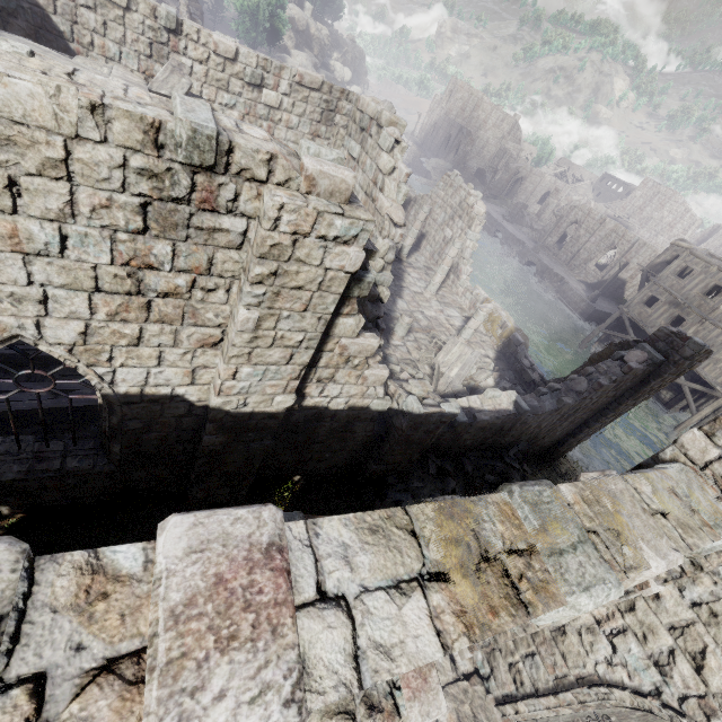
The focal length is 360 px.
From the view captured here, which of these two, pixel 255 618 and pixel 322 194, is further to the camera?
pixel 322 194

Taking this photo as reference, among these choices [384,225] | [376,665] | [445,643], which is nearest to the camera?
[376,665]

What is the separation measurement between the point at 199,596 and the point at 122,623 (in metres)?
0.28

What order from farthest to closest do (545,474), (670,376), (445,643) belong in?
(545,474), (670,376), (445,643)

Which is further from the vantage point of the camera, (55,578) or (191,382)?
(191,382)

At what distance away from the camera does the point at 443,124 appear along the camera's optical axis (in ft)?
238

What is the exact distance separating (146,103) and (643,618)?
28.5 ft

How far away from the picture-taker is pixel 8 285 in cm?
381

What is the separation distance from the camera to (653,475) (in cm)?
371

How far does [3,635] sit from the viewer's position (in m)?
1.27

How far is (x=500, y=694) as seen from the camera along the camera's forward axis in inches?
276

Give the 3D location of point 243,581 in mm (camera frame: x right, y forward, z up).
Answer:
(-535, 1640, -1002)

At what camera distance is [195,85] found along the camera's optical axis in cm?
1051

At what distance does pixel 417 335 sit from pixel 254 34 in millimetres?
63442

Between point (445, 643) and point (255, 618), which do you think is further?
point (445, 643)

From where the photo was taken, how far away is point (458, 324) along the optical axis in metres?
18.8

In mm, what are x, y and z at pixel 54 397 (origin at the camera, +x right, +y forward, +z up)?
(-6787, 8000, -812)

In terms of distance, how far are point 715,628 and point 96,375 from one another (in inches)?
338

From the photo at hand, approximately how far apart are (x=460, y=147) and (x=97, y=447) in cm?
7334

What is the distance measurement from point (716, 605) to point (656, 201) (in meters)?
71.0

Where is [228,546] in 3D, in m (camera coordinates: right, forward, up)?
(-0.63, 1.71, -0.88)

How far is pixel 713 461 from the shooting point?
171 inches

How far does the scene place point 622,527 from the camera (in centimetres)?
290
